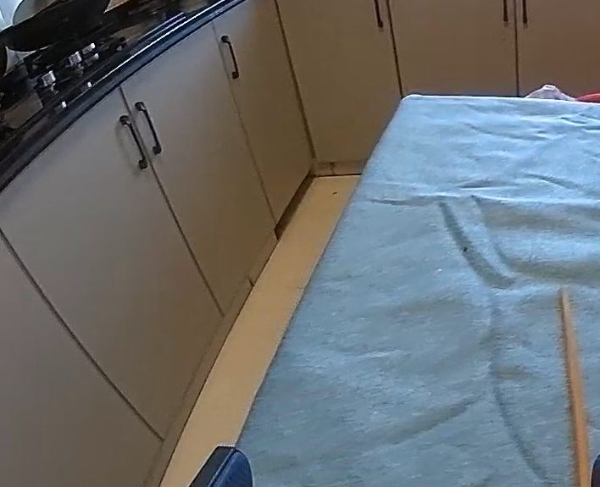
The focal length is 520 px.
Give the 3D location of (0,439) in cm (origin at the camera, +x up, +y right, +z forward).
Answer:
(-29.6, -52.6, 73.1)

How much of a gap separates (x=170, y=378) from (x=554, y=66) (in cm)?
135.9

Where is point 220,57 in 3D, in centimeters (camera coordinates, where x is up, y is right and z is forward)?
(49.7, -22.9, 132.9)

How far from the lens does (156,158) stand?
3.725 feet

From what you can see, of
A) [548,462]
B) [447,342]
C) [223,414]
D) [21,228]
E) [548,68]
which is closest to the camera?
[548,462]

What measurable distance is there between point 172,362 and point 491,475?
105.1 centimetres

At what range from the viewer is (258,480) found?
28.2 cm

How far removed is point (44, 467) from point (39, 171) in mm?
516

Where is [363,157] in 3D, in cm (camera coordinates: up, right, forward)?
(30.6, 21.7, 183.7)

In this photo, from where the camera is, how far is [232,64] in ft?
4.520

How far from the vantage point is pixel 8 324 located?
774 millimetres

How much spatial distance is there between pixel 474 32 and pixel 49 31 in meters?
1.159

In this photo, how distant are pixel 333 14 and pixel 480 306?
1.408 metres

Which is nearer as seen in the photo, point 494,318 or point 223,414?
point 494,318

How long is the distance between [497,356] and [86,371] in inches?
33.67

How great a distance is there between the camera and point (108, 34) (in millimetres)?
1267

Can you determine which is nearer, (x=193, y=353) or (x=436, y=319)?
(x=436, y=319)

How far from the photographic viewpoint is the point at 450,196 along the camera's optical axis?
442 mm

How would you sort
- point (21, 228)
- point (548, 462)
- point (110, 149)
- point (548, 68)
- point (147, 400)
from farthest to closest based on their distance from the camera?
point (548, 68), point (147, 400), point (110, 149), point (21, 228), point (548, 462)

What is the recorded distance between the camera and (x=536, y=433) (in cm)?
25.7

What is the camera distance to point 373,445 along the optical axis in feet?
0.921

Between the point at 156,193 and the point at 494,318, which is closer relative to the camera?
the point at 494,318

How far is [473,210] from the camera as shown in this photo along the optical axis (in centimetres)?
42.3
